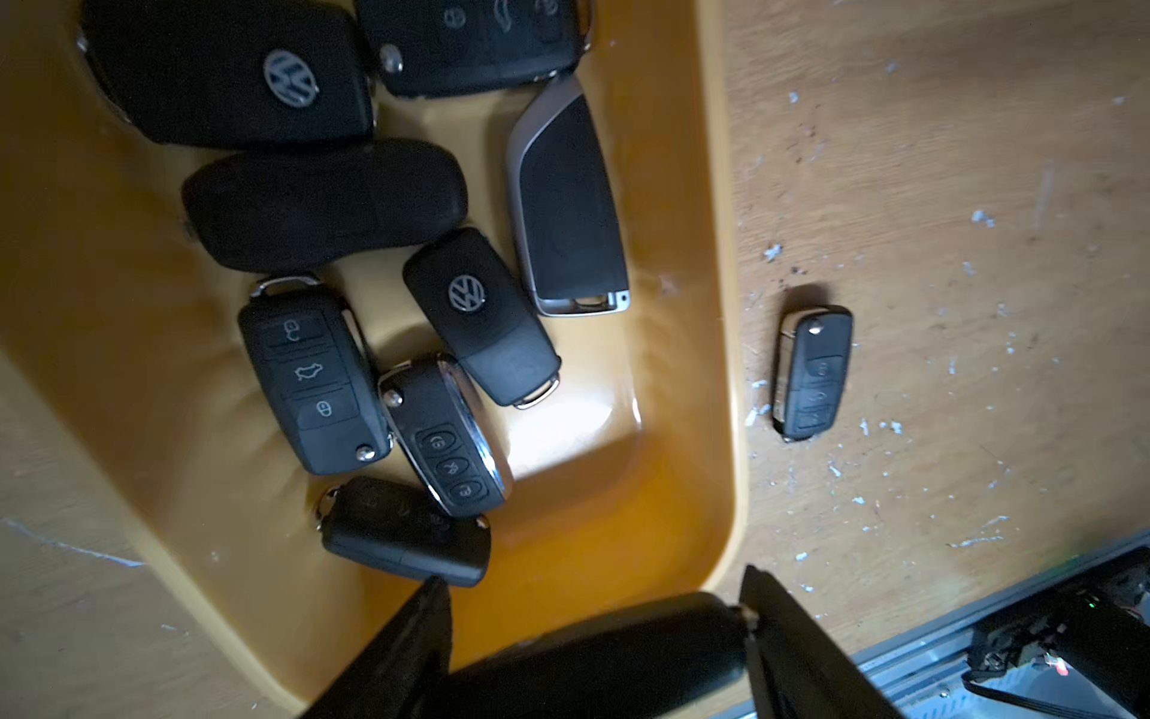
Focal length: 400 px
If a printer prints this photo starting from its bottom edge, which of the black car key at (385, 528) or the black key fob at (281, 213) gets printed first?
The black car key.
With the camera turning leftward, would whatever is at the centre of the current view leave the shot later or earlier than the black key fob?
Earlier.
